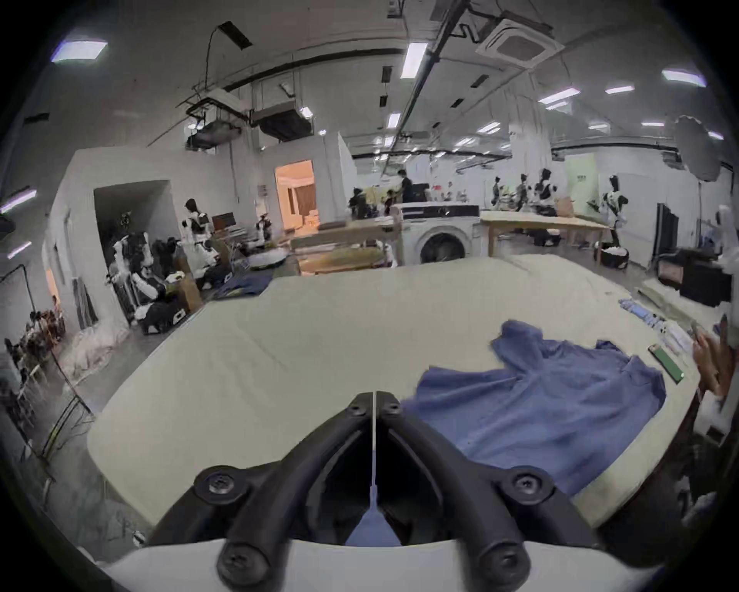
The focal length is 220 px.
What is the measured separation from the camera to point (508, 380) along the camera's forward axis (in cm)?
33.4

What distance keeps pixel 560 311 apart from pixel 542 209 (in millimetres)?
2021

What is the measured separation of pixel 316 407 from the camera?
13.84 inches

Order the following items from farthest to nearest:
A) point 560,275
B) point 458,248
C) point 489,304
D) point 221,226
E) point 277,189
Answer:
point 277,189, point 221,226, point 458,248, point 560,275, point 489,304

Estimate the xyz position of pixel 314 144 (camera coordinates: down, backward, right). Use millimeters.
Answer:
(-4229, -5042, -1550)

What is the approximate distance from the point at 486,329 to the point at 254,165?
6620 millimetres

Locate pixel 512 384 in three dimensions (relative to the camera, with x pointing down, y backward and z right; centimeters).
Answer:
(16.0, -32.3, 25.7)

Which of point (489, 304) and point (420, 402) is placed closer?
point (420, 402)

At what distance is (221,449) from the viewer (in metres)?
0.255

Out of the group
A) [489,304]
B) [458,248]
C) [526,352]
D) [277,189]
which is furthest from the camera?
[277,189]

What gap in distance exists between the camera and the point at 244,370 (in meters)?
0.445

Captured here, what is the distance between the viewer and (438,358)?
0.443 metres

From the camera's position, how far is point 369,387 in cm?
39.2

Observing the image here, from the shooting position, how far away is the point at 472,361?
419 mm

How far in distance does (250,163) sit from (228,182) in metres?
0.778

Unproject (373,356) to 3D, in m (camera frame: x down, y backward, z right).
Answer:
(0.132, -0.475, 0.007)

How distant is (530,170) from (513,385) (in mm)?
6982

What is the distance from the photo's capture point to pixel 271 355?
0.497 metres

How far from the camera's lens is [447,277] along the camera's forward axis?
87.1 cm

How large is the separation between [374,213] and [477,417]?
105.50 inches

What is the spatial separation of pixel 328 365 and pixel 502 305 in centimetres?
53.7

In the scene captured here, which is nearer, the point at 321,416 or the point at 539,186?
the point at 321,416

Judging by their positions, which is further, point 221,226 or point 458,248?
point 221,226
